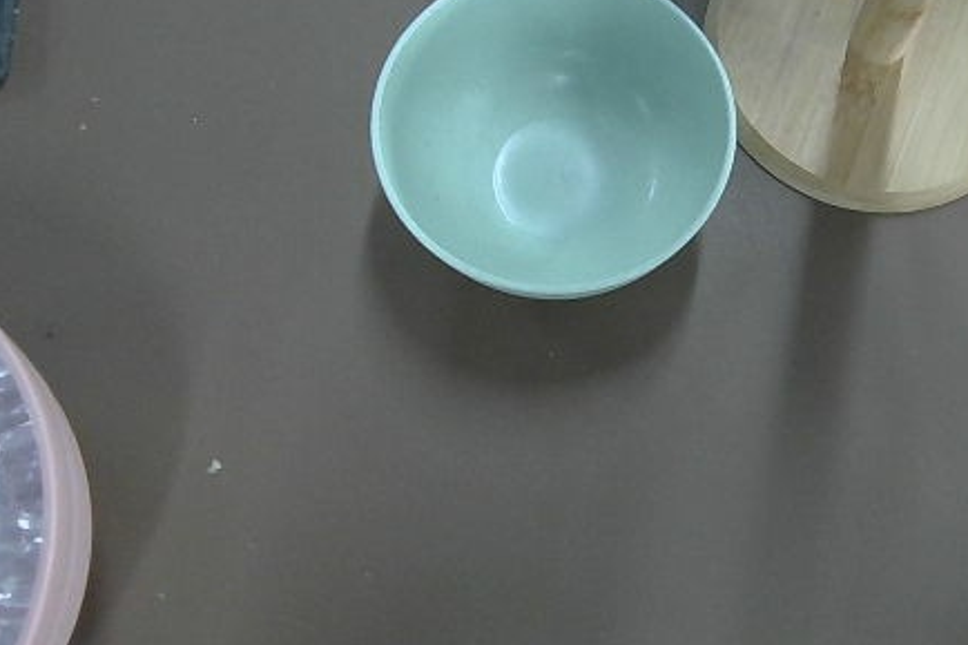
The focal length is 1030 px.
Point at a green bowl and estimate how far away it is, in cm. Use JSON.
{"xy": [554, 106], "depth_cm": 43.0}
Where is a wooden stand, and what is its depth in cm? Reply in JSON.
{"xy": [875, 32], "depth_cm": 42.1}
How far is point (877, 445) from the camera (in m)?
0.408
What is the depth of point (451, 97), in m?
0.411
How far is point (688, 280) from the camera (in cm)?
42.4
